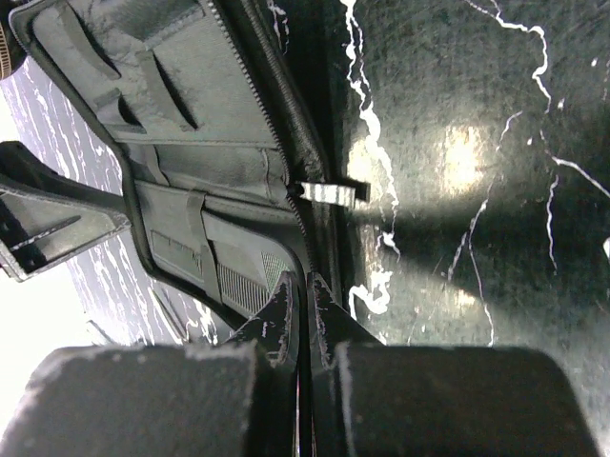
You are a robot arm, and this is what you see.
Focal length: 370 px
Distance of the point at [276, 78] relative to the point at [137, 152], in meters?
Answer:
It's about 0.183 metres.
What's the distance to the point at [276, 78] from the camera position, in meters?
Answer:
0.132 metres or so.
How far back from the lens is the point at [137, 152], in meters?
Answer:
Roughly 0.274 metres.
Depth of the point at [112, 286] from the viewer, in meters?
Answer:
The point at [112, 286] sits about 0.492 metres away.
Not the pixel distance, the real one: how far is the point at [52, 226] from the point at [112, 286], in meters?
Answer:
About 0.248 metres.
